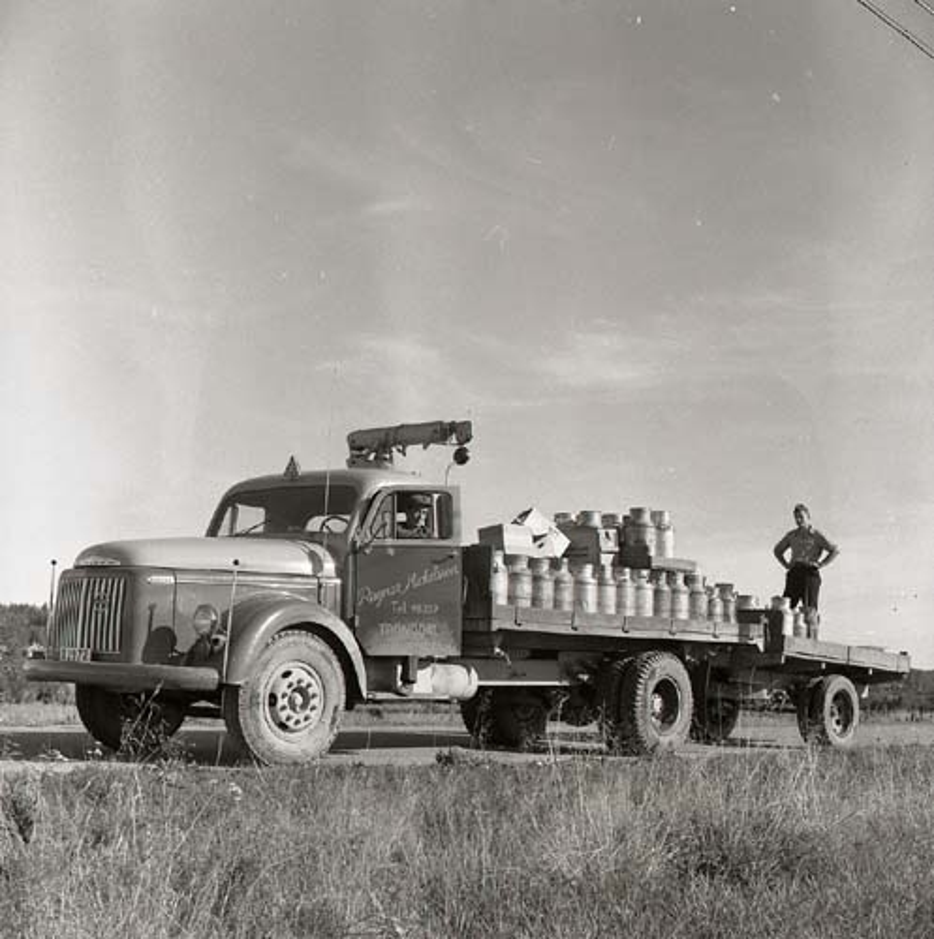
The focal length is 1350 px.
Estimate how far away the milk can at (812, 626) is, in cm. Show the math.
Endpoints: (812, 609), (812, 639)
Real size ≈ 34.1 cm
Apparent size = 639 - 609 = 30 px
Distance = focal length · real size / apparent size = 1350 · 34.1 / 30 = 1534.5 cm
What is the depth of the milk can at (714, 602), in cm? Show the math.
Endpoints: (715, 586), (715, 621)
Real size ≈ 37.1 cm
Apparent size = 621 - 586 = 35 px
Distance = focal length · real size / apparent size = 1350 · 37.1 / 35 = 1431.0 cm
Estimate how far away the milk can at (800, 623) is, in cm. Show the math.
Endpoints: (798, 609), (800, 637)
Real size ≈ 32.3 cm
Apparent size = √((800 - 798)² + (637 - 609)²) = 28 px
Distance = focal length · real size / apparent size = 1350 · 32.3 / 28 = 1557.3 cm
